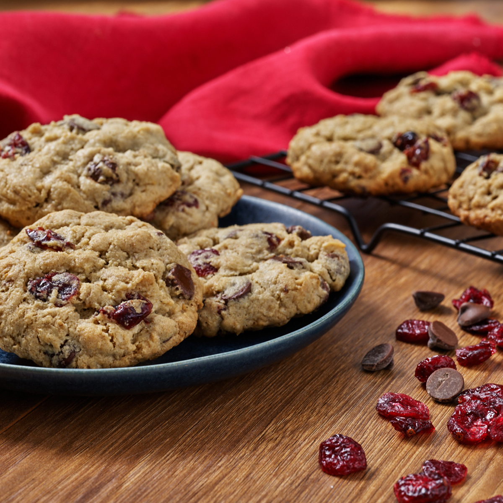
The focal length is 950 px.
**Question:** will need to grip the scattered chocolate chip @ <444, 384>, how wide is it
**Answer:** About 10 millimetres.

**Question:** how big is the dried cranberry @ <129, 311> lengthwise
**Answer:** About 14 millimetres.

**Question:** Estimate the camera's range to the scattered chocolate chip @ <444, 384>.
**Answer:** About 293 millimetres.

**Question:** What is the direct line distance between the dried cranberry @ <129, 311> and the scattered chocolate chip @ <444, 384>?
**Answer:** About 99 millimetres.

